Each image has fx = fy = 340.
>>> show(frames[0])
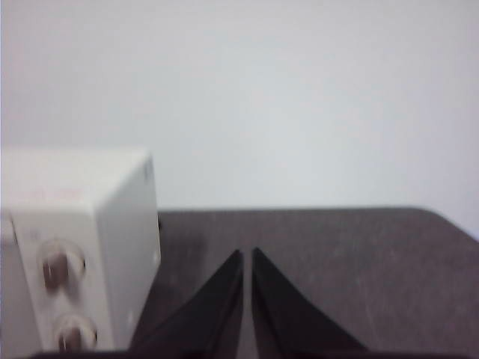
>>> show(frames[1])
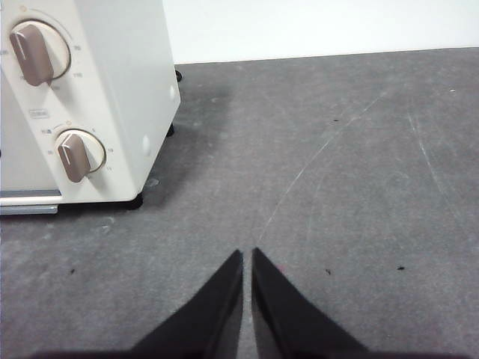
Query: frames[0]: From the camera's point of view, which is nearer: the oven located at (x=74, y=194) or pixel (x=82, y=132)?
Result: the oven located at (x=74, y=194)
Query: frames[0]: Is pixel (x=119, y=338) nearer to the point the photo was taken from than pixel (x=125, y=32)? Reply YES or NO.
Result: YES
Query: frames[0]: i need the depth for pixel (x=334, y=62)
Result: 26.7 in
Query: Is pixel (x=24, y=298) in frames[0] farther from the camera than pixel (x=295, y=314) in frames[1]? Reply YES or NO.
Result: YES
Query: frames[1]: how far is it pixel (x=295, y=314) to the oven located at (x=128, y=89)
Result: 9.4 in
